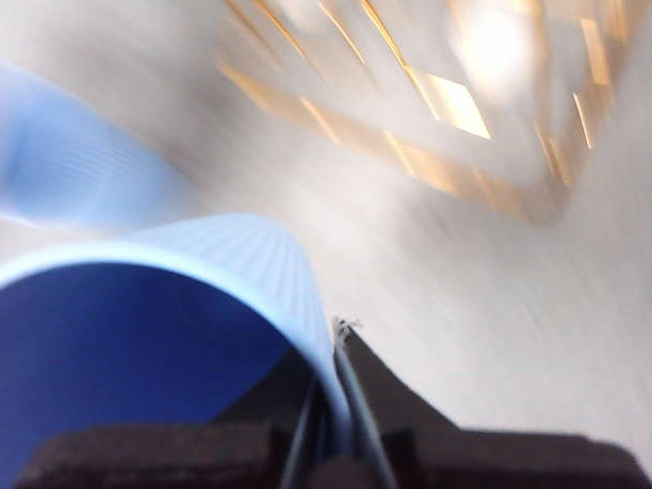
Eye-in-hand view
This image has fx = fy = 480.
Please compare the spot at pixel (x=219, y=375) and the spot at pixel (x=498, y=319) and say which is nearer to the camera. the spot at pixel (x=219, y=375)
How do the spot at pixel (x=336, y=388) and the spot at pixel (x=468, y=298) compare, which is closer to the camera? the spot at pixel (x=336, y=388)
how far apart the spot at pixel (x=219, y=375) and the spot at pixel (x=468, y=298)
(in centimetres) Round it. 16 cm
